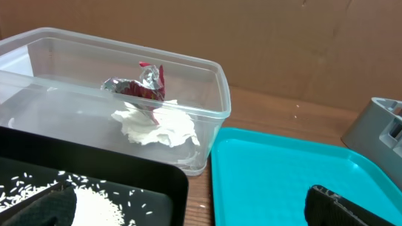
Q: Side offset from my fingertips to the red wrapper at column 145, row 85?
A: 0.049 meters to the left
Q: How far does the TCP still need to travel forward to reach the level of the red wrapper at column 145, row 85?
A: Approximately 0.170 meters
